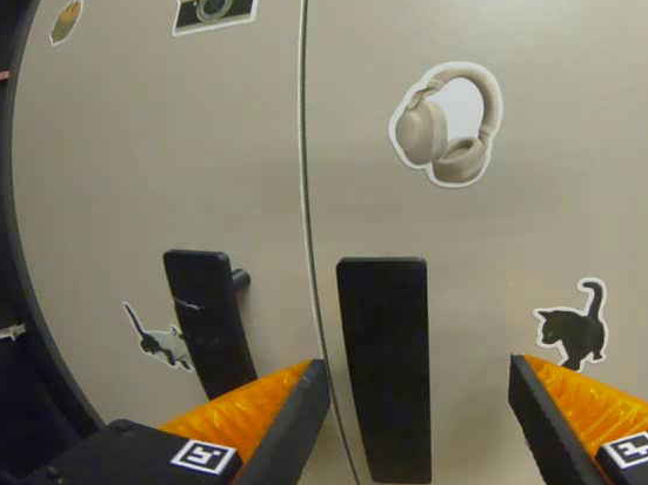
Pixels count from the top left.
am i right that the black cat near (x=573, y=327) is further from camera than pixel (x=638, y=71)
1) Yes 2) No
1) Yes
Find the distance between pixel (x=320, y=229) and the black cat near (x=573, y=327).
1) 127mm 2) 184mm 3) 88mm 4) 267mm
1) 127mm
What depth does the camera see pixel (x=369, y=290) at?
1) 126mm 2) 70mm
1) 126mm
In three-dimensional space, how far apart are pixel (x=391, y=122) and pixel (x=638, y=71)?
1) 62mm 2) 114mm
2) 114mm
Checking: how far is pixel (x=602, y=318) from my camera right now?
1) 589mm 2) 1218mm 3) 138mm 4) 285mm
3) 138mm
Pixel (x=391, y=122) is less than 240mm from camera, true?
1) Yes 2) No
1) Yes
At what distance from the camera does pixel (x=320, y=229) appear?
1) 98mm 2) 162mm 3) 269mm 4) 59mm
2) 162mm
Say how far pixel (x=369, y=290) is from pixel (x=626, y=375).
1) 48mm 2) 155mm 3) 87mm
2) 155mm
